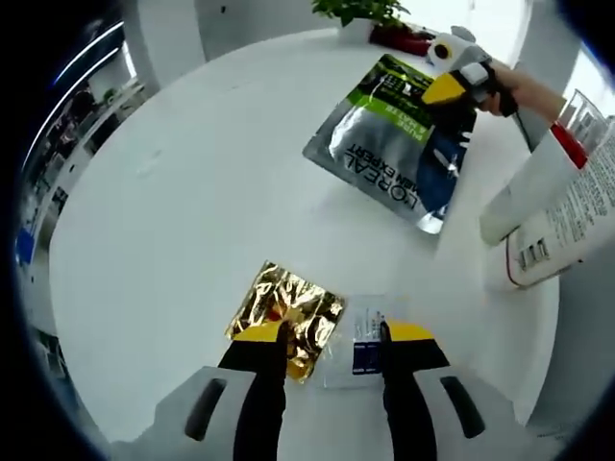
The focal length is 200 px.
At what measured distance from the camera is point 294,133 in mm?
211

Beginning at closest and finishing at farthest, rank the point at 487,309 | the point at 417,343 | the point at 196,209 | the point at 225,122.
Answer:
the point at 417,343, the point at 487,309, the point at 196,209, the point at 225,122

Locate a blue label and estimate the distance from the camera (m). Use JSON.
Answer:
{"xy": [360, 348], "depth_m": 0.109}

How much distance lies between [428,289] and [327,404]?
109 mm

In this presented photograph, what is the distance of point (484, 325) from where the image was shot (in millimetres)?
118

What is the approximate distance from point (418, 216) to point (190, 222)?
195 mm

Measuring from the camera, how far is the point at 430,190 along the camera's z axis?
13.7 centimetres

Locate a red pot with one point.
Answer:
[402,39]

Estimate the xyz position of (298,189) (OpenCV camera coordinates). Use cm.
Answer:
(-2.5, -4.2, 17.4)

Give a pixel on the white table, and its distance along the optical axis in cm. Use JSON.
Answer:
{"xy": [192, 192], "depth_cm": 17.5}

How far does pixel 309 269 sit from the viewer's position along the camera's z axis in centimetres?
14.3

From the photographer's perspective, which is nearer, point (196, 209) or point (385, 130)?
point (385, 130)

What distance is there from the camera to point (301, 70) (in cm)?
32.7

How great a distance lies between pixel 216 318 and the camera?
0.410 ft

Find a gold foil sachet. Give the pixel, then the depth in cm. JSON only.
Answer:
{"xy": [288, 308], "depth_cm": 12.6}

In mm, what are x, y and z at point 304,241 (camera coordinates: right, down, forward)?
(-17, 3, 152)

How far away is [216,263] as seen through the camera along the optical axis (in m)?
0.144

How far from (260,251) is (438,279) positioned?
0.138 meters

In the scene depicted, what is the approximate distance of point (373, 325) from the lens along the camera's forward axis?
0.394 ft

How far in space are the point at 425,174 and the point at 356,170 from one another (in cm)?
5.5

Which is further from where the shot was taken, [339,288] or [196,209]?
[196,209]
